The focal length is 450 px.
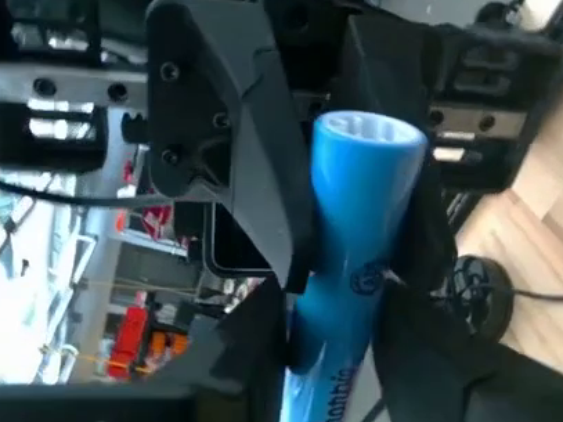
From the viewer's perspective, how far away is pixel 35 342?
4.167 m

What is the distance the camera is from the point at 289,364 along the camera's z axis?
96mm

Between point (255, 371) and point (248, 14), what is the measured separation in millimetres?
87

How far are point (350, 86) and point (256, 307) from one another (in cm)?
6.9

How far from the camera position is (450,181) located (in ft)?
0.542

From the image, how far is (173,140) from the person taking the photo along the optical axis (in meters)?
0.129

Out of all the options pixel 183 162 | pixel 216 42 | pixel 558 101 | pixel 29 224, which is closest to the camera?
pixel 216 42

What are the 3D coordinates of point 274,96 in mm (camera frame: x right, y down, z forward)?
(-1, -24, 96)

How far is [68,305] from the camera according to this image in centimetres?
432.4

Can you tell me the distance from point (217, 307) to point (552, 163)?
7.751 ft

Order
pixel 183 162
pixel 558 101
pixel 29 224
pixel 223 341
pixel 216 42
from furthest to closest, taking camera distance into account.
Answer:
pixel 29 224 > pixel 558 101 > pixel 183 162 > pixel 216 42 > pixel 223 341

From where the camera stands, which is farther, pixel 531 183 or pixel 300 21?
pixel 531 183

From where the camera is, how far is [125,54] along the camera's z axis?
0.460 feet

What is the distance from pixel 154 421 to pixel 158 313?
9.883 ft

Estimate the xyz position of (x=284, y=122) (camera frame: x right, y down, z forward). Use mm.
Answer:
(1, -18, 92)

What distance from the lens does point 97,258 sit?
15.166 feet

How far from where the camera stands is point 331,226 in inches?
3.15

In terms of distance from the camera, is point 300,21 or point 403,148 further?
point 300,21

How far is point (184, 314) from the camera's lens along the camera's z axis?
2.669 m

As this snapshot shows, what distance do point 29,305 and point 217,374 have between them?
4851mm

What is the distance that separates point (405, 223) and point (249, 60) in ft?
0.166

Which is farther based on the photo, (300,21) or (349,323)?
(300,21)

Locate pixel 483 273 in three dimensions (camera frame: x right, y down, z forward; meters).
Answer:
(0.259, 0.080, 0.565)
